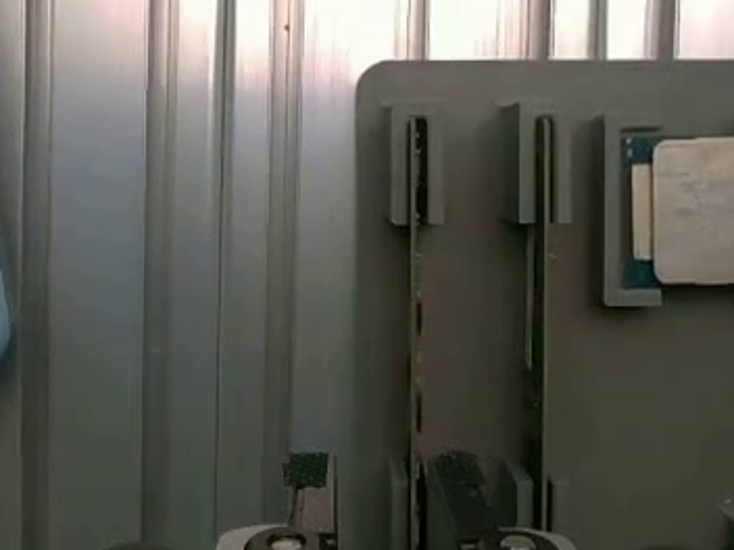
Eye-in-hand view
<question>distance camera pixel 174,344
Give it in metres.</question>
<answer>about 0.265 m</answer>
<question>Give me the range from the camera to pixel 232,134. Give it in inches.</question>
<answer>about 10.2 in</answer>
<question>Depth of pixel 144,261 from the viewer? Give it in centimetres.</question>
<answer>about 26.1 cm</answer>
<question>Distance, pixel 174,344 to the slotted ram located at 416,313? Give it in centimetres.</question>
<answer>about 8.2 cm</answer>
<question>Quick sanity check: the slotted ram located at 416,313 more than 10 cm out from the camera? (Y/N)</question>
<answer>Y</answer>
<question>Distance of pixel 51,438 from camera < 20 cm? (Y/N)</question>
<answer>N</answer>
